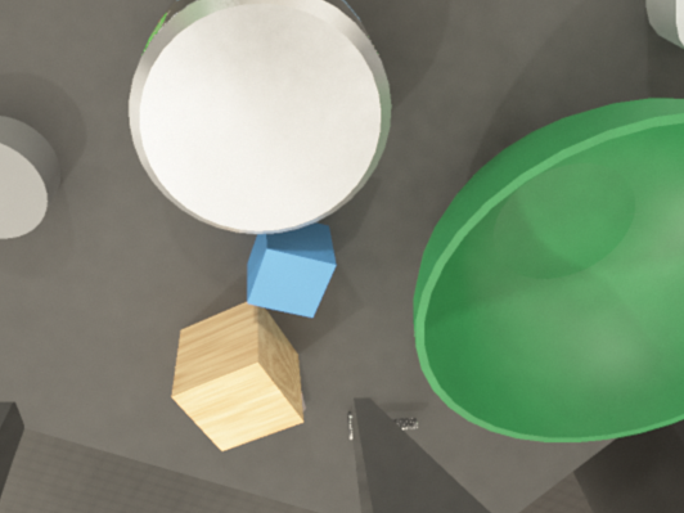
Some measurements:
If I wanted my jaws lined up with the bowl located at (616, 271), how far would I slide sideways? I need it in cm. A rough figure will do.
Right 17 cm.
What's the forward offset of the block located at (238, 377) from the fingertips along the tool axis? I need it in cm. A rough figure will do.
~10 cm.
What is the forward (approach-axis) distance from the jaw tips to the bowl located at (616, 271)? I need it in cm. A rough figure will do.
~14 cm.
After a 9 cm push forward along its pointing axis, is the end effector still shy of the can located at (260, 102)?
Yes.
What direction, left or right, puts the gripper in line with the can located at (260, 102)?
Right.
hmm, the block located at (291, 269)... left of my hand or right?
Right.
